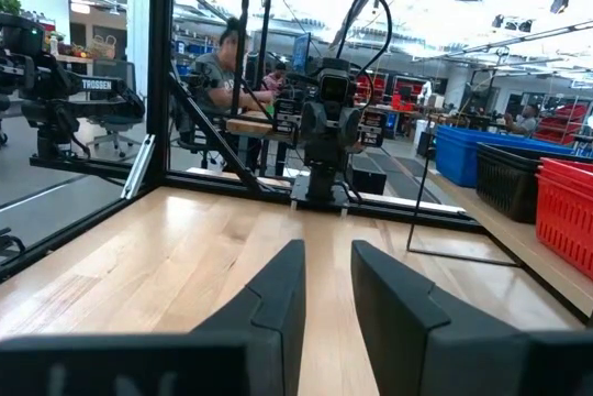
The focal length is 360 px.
the black basket near (506, 164) ahead of fingertips along the gripper's axis: 281 mm
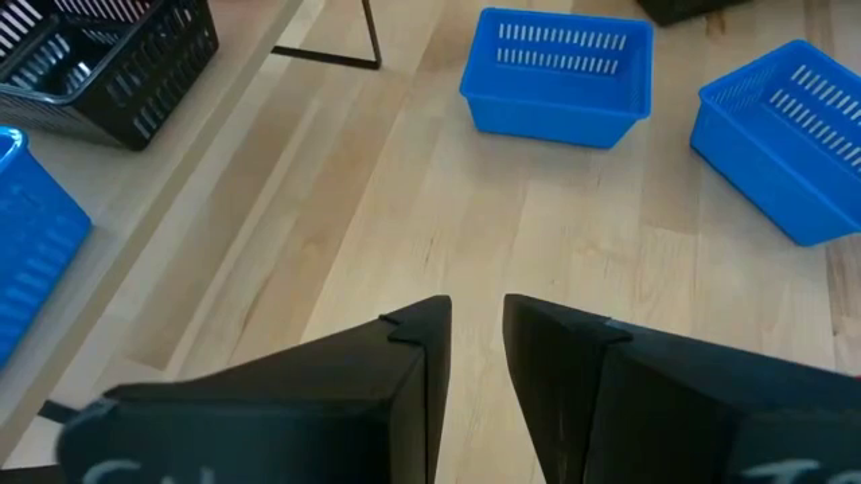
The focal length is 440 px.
the black basket near (105, 58) ahead of fingertips along the gripper's axis: 121 mm
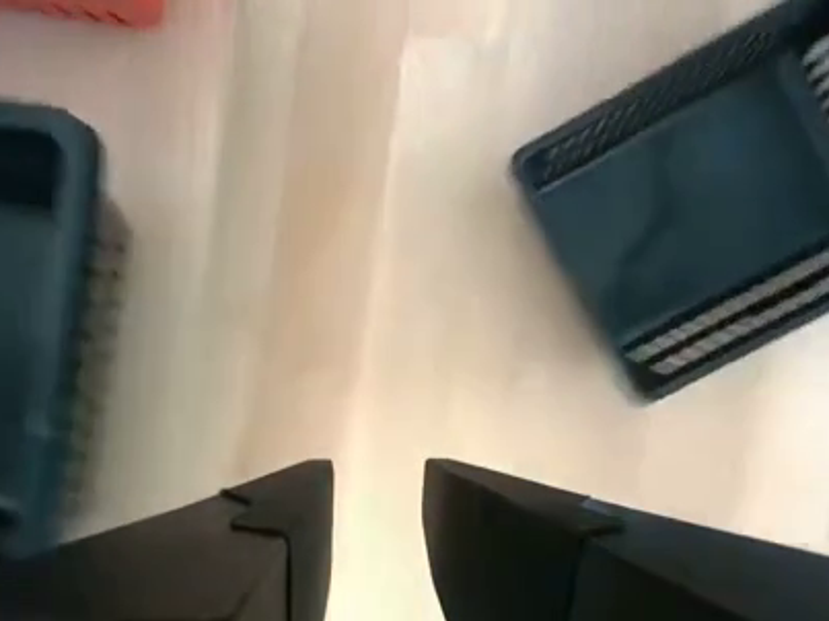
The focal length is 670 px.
the black basket near (751, 188) ahead of fingertips along the gripper's axis: 203 mm
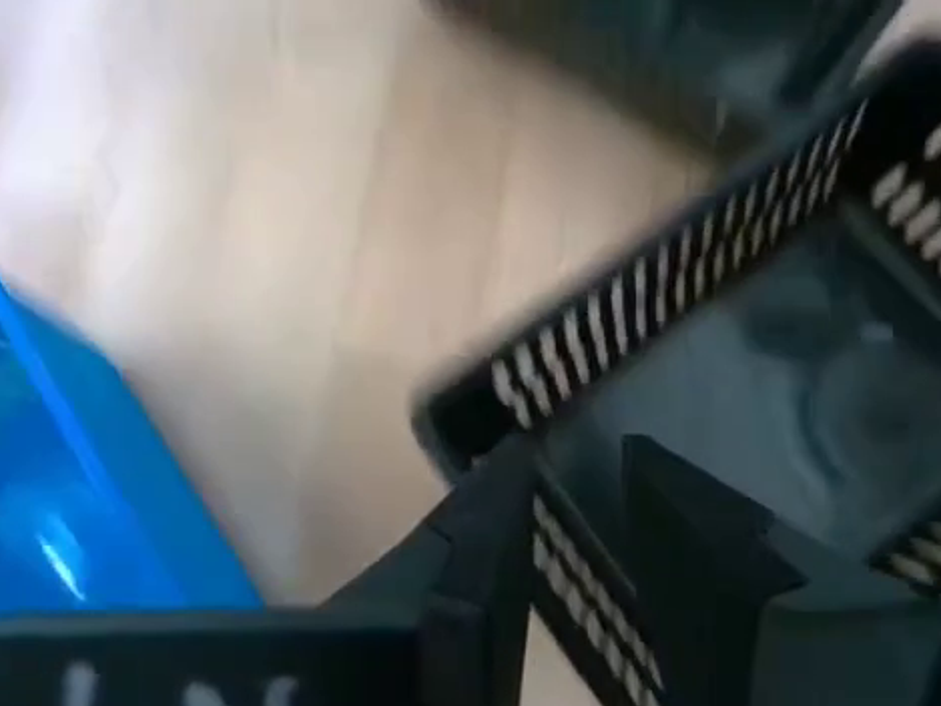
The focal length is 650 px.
the black basket near (895, 372) ahead of fingertips along the gripper's axis: 85 mm
